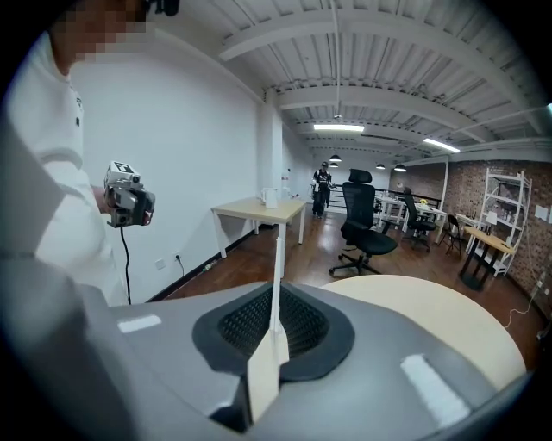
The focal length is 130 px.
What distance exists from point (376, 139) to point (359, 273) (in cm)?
478.0

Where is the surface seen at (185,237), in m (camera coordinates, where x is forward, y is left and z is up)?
(1.214, 0.980, -0.194)

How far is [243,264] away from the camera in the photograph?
1639mm

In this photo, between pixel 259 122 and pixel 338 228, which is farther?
pixel 338 228

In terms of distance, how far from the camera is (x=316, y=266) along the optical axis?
1.628 m

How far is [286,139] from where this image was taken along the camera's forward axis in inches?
139.56

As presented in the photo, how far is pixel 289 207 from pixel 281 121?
2.206 m

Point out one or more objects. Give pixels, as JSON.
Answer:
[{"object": "card", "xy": [276, 284]}]

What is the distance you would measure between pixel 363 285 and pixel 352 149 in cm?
649.3

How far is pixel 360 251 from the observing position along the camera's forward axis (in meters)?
1.900

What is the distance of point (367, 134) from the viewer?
335.4cm

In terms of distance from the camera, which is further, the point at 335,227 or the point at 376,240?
the point at 335,227

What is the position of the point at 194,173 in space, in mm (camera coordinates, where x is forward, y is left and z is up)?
(1214, 892, 490)

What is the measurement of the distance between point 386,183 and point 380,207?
274.8cm

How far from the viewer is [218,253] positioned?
1703 mm

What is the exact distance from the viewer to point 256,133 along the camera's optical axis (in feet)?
7.035

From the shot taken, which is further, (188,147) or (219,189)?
(219,189)

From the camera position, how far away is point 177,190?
3.492 feet
